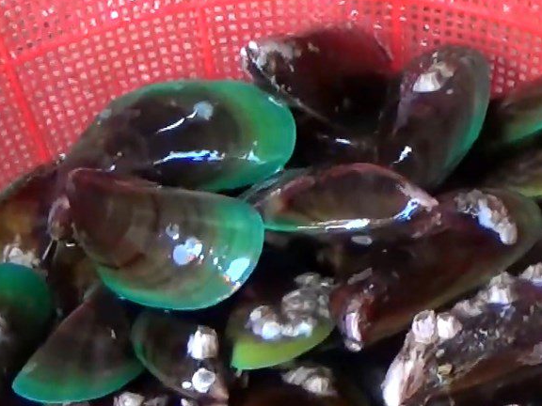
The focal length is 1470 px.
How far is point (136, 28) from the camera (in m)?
0.602
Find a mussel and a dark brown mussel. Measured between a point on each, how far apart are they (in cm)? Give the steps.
Mussel: pixel (164, 239), depth ~ 48.9 cm
Dark brown mussel: pixel (188, 134), depth ~ 53.2 cm
Offset across the image ~ 3.5 cm
Depth offset = 53.2 - 48.9 = 4.3 cm
Distance = sqrt(offset across the image**2 + depth offset**2) = sqrt(3.5**2 + 4.3**2) = 5.5 cm
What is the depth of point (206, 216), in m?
0.492
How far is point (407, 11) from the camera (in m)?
0.586
